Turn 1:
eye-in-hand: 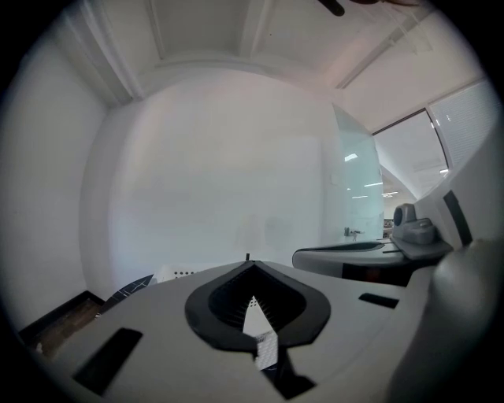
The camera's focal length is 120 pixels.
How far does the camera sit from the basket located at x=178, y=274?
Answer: Roughly 27.7 centimetres.
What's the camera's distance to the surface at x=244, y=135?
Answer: Roughly 79.5 centimetres.
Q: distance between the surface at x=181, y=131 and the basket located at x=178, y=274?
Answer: Roughly 88.3 centimetres.
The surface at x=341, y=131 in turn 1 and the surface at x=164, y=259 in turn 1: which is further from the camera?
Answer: The surface at x=341, y=131 in turn 1.
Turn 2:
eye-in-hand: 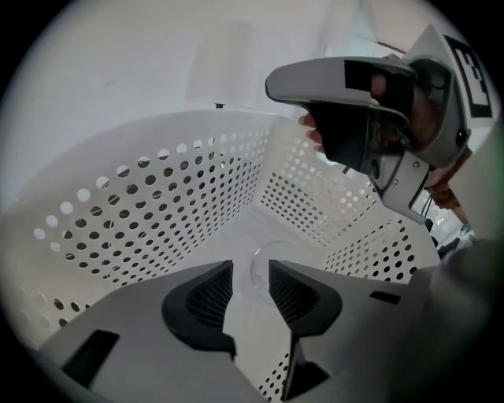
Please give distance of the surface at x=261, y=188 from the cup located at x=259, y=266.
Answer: Roughly 16.6 centimetres.
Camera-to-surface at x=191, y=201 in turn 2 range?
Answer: Roughly 12.5 centimetres.
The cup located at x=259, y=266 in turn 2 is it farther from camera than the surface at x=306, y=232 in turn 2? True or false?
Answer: False.
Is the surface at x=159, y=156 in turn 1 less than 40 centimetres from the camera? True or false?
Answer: False.
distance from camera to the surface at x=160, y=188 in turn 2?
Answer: Roughly 8.6 centimetres.
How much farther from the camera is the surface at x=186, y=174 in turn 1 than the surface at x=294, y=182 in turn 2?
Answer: 48.4 centimetres.
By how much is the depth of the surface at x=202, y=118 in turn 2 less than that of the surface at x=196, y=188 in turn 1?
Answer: 62.5 centimetres.
